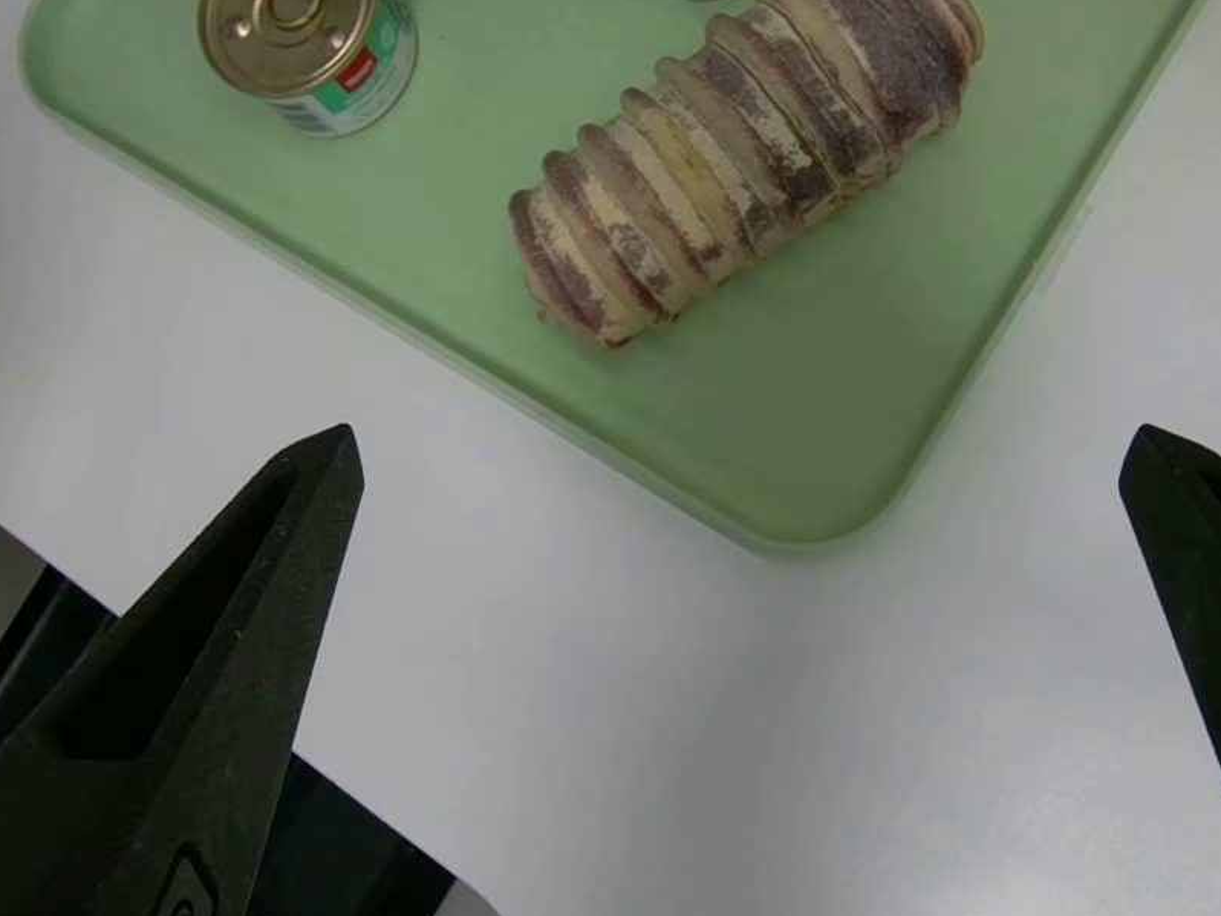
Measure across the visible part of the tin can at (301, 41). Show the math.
Real size ≈ 7.1 cm
Endpoints: (201, 41), (416, 41)
Size in pixels = 416 − 201 = 215 px
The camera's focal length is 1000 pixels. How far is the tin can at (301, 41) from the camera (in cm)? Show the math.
Depth = focal length × real size / size in pixels = 1000 × 7.1 / 215 = 33.0 cm
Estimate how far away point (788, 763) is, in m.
0.303
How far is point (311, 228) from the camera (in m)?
0.357
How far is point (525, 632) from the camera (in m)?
0.325
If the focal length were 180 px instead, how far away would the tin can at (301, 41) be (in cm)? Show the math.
Depth = focal length × real size / size in pixels = 180 × 7.1 / 215 = 5.9 cm
